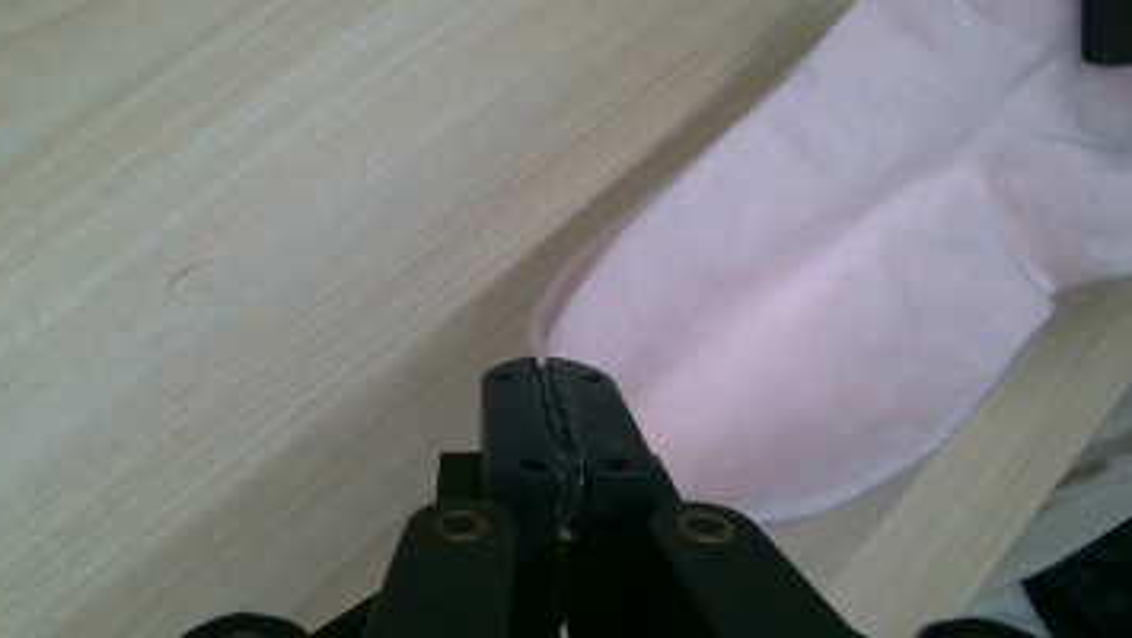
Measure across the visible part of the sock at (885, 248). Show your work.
Actual size ≈ 8.5 cm
Opposite edges: (753, 112), (1004, 371)
Size in the image = √((1004 - 753)² + (371 - 112)²) = 361 px
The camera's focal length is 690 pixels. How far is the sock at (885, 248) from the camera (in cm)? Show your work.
Depth = focal length · actual size / size in the image = 690 · 8.5 / 361 = 16.2 cm
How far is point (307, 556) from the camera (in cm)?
14.5
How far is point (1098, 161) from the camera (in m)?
0.159
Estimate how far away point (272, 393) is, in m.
0.152
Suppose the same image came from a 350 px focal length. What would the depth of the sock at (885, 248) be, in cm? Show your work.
Depth = focal length · actual size / size in the image = 350 · 8.5 / 361 = 8.2 cm
